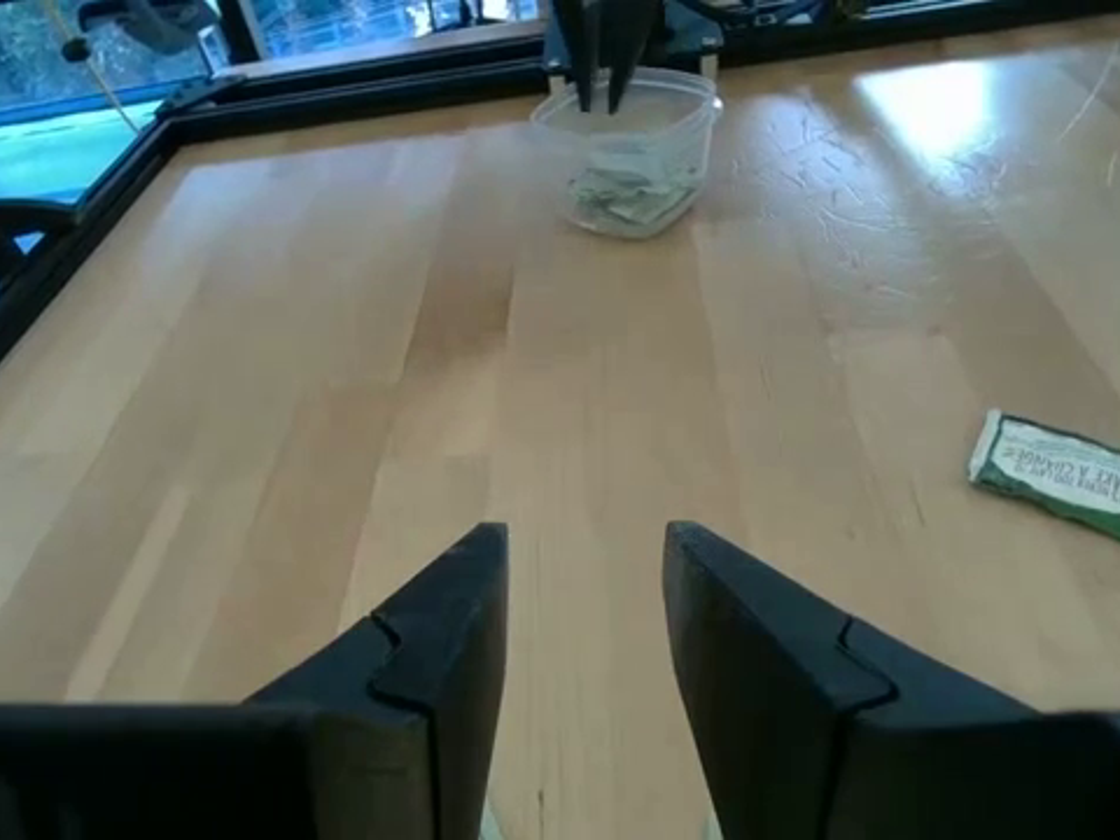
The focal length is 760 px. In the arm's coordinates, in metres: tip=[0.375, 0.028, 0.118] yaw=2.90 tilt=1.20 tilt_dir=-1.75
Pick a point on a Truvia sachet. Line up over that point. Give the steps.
Truvia sachet: pixel (1041, 465)
Where the gripper would land: below the picture
Offset right in the picture ≈ 0.153 m
Offset up in the picture ≈ 0.117 m
Picture right, in the arm's axes = (cos(yaw), sin(yaw)) = (cos(2.90), sin(2.90)) = (-0.971, 0.239)
Picture up, in the arm's axes = (-sin(yaw), cos(yaw)) = (-0.239, -0.971)
Move = offset right × picture right + offset up × picture up = 0.153 × (-0.971, 0.239) + 0.117 × (-0.239, -0.971) = (-0.177, -0.077) m
Target = tip + move = (0.375, 0.028) + (-0.177, -0.077) = (0.198, -0.049) m
Distance to move = √((-0.177)² + (-0.077)²) = 0.193 m
Lined up before the move (within 0.02 m)? 0.193 ≥ 0.02, so no
